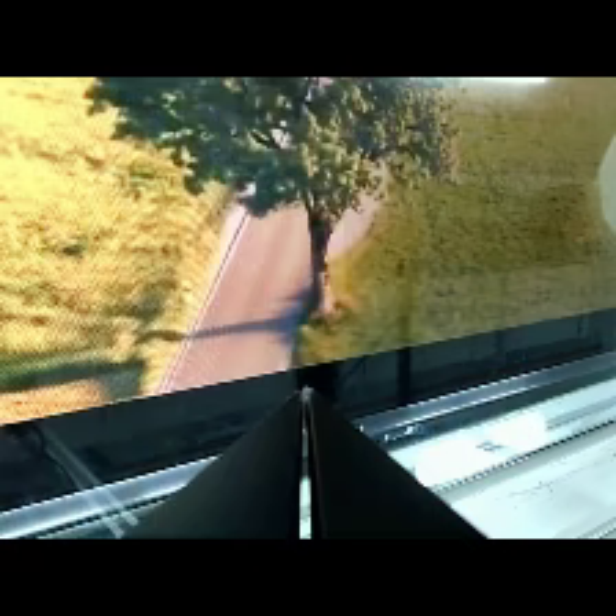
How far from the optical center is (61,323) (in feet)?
0.87

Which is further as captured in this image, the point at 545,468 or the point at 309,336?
the point at 545,468

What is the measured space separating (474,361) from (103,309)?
0.837 ft

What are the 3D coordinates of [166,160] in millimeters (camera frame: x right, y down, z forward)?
(-51, -66, 278)

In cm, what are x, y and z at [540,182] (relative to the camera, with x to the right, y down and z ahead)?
(16.5, -8.9, 43.0)

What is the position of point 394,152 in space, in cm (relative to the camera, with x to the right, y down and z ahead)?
(5.7, -8.8, 35.0)

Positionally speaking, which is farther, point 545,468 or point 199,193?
point 545,468

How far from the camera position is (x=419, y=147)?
360 mm

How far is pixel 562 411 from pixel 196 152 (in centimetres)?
35.0

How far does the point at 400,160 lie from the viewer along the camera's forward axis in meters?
0.35

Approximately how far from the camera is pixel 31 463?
11.01 inches

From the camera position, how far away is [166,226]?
0.926 ft

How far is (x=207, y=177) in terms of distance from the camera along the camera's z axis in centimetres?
28.9

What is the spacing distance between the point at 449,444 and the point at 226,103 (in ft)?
0.84

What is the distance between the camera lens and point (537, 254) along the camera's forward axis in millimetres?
441

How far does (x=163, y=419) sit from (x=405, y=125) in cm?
19.8

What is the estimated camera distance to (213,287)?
11.85 inches

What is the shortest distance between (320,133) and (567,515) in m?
0.36

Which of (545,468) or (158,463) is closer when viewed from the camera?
(158,463)

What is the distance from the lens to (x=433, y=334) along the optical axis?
395mm

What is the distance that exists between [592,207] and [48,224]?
1.240 feet
